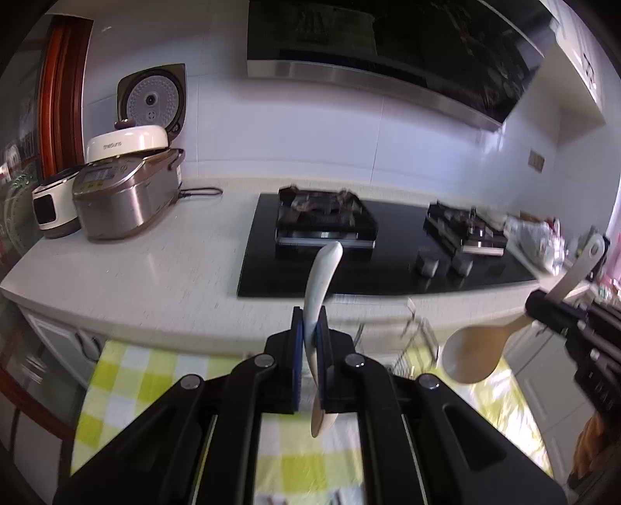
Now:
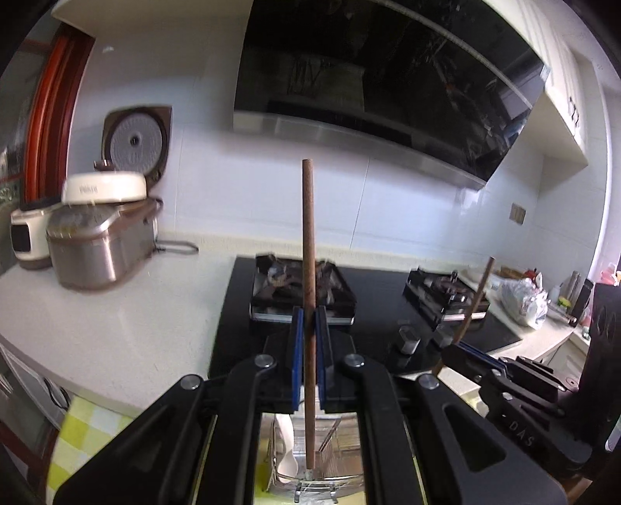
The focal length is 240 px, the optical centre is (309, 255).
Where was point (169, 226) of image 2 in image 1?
[192, 174]
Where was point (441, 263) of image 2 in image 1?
[461, 201]
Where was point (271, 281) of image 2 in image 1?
[295, 207]
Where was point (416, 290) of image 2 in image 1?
[436, 223]
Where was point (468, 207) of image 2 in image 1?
[487, 152]
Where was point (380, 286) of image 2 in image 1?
[401, 218]
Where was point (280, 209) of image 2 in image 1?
[300, 148]
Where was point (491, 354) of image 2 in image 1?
[508, 286]
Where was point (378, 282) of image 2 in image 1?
[399, 215]
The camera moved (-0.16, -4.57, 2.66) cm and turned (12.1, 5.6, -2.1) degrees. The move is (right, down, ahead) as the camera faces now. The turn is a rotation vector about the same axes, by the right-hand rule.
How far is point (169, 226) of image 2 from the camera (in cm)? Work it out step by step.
In image 1: (192, 174)
Lens distortion: too large to triangulate
Estimated depth ~ 70.1 cm
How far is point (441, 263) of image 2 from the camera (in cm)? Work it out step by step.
In image 1: (461, 201)
Lens distortion: too large to triangulate
Estimated depth ~ 92.2 cm
